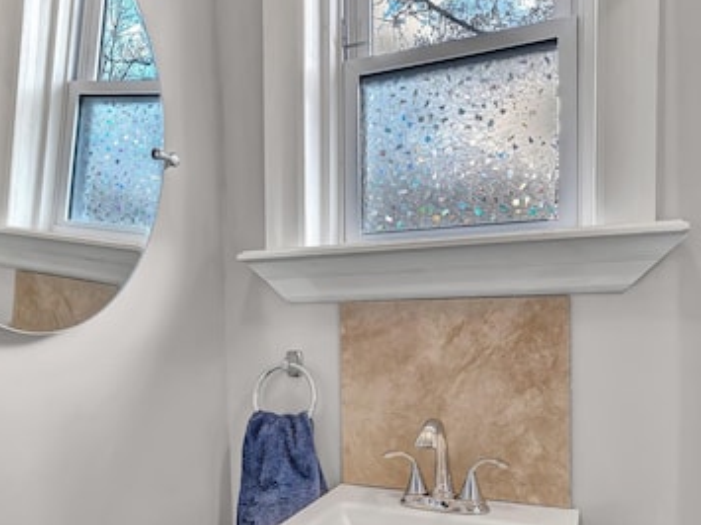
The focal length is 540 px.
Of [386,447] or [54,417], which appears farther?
[386,447]

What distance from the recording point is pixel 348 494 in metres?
1.11

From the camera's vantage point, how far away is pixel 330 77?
1.32 m

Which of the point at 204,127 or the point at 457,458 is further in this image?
the point at 204,127

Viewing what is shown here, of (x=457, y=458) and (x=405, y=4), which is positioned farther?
(x=405, y=4)

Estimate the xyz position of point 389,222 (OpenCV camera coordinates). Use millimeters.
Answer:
(93, -87, 1269)

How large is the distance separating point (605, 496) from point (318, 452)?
0.60 metres

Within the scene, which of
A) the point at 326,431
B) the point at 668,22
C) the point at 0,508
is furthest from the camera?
the point at 326,431

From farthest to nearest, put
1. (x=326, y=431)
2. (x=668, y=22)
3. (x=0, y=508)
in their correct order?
(x=326, y=431)
(x=668, y=22)
(x=0, y=508)

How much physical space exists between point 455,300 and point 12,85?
0.84 meters

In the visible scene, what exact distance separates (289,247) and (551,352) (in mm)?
604

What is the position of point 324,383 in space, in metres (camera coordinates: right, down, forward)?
(-0.06, 0.29, 1.22)

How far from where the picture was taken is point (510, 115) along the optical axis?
3.82ft

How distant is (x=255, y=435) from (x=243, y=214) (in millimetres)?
534

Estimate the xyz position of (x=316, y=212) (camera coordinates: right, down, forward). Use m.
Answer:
(-0.08, -0.11, 1.27)

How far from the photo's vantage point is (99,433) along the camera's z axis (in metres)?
0.94

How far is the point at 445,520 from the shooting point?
38.6 inches

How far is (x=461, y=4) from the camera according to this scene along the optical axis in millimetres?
1243

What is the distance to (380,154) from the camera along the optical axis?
1.29m

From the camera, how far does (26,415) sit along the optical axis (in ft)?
2.66

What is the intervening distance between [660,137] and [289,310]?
0.82 metres

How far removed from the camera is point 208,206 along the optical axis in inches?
51.5

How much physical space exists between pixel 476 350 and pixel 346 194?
1.60 feet
